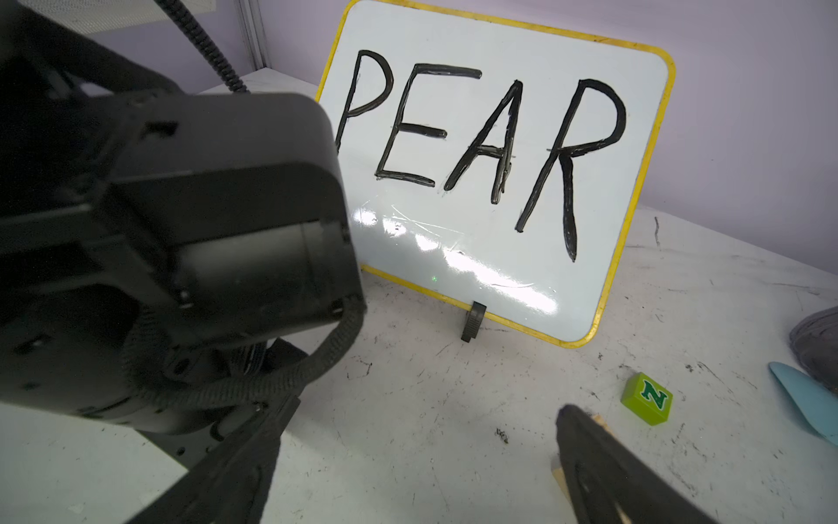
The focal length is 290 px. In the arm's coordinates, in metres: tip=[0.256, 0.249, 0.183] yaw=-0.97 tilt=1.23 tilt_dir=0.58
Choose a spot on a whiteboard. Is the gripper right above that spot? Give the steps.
Whiteboard: pixel (455, 239)
Going straight down, the gripper lands at: (395, 499)
Offset right in the image ≈ 0.048 m
Offset up in the image ≈ 0.192 m
Image right, in the arm's axes = (cos(yaw), sin(yaw)) = (cos(-0.97), sin(-0.97)) = (0.565, -0.825)
Image up, in the arm's axes = (-sin(yaw), cos(yaw)) = (0.825, 0.565)
Move = offset right * image right + offset up * image up = 0.048 * (0.565, -0.825) + 0.192 * (0.825, 0.565) = (0.186, 0.069) m
Target = tip + move = (0.256, 0.249) + (0.186, 0.069) = (0.442, 0.318) m
Distance to move = sqrt(0.186^2 + 0.069^2) = 0.198 m
Lined up (within 0.02 m)? 0.198 >= 0.02, so no
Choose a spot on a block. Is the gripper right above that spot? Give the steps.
Block: pixel (647, 397)
Going straight down, the gripper lands at: (395, 499)
Offset right in the image ≈ 0.223 m
Offset up in the image ≈ 0.072 m
Image right, in the arm's axes = (cos(yaw), sin(yaw)) = (cos(-0.97), sin(-0.97)) = (0.565, -0.825)
Image up, in the arm's axes = (-sin(yaw), cos(yaw)) = (0.825, 0.565)
Move = offset right * image right + offset up * image up = 0.223 * (0.565, -0.825) + 0.072 * (0.825, 0.565) = (0.185, -0.143) m
Target = tip + move = (0.256, 0.249) + (0.185, -0.143) = (0.441, 0.106) m
Distance to move = sqrt(0.185^2 + (-0.143)^2) = 0.234 m
Lined up (within 0.02 m)? 0.234 >= 0.02, so no
